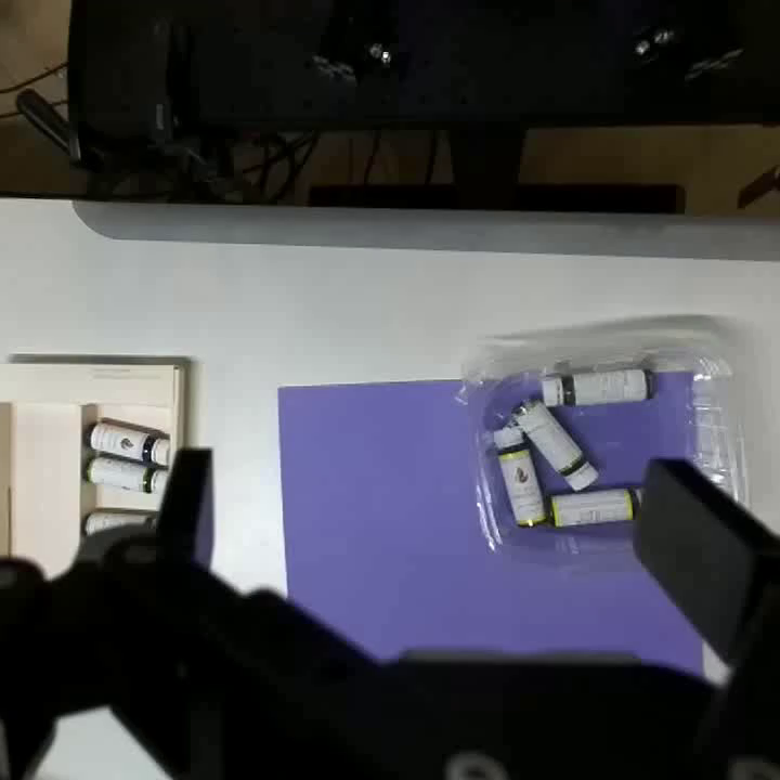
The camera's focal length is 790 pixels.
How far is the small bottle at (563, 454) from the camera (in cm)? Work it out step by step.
Physical size ≈ 7.9 cm
Edges: (522, 404), (588, 485)
Size in pixels = √((588 − 522)² + (485 − 404)²) = 104 px
Depth = focal length × physical size ÷ size in pixels = 790 × 7.9 ÷ 104 = 60.0 cm
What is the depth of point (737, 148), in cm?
129.8
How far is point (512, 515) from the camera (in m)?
0.632
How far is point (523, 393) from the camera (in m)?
0.625
